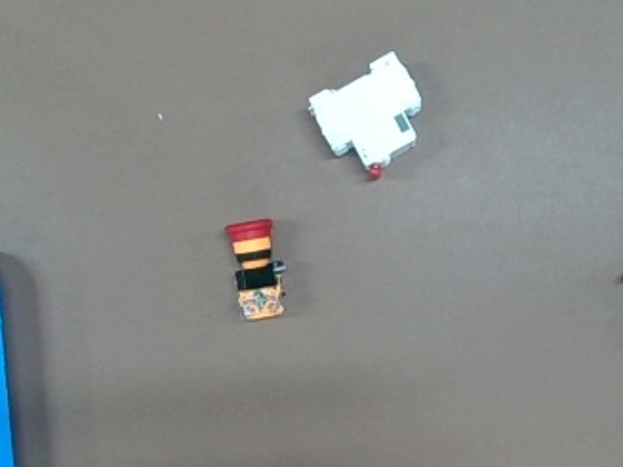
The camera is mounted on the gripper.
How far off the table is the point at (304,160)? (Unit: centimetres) 0.0 cm
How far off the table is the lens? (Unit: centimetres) 60.1 cm
